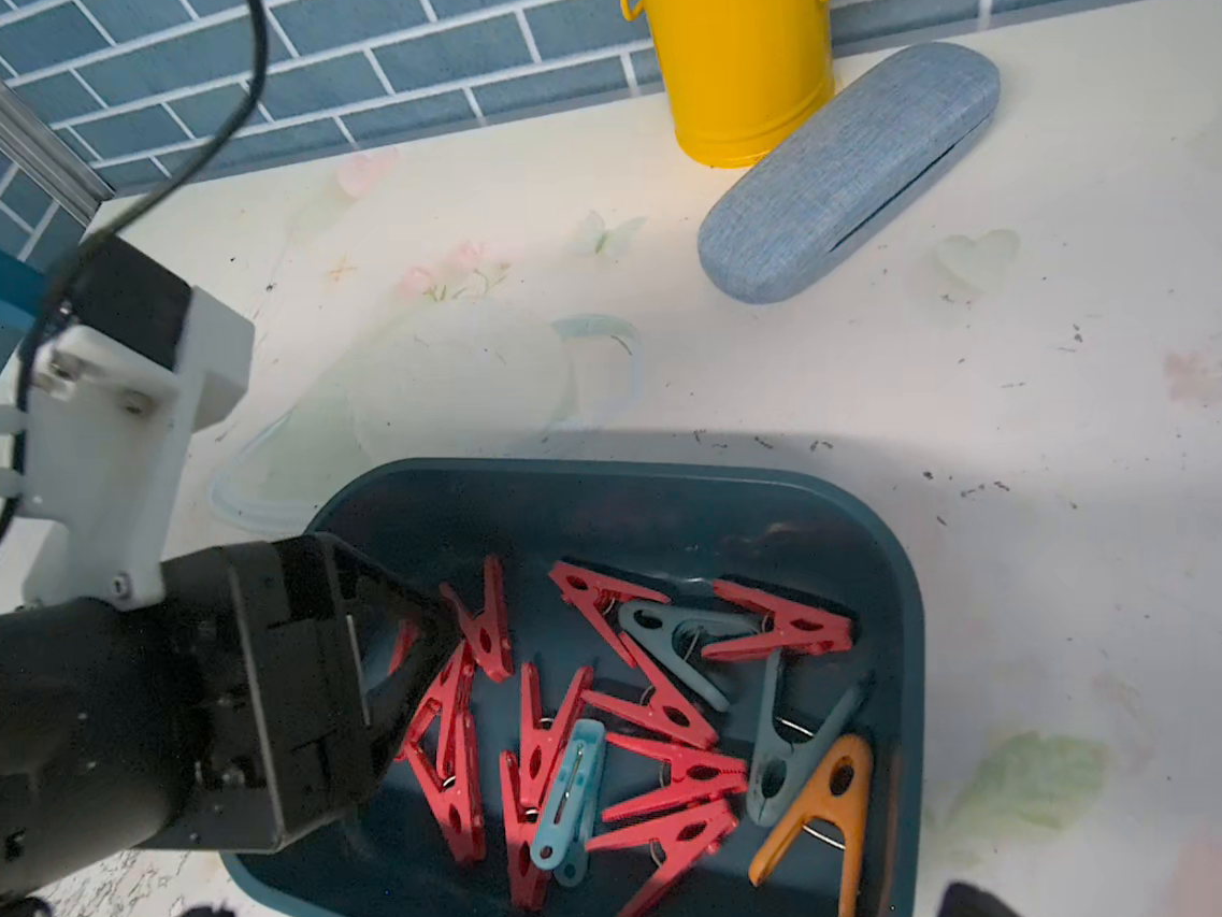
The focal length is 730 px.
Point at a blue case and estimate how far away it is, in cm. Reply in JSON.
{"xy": [906, 122], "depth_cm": 34.3}
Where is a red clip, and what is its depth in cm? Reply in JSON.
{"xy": [813, 632], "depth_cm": 28.0}
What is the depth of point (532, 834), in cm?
28.1
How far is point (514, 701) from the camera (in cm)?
32.2
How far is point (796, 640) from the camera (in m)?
0.28
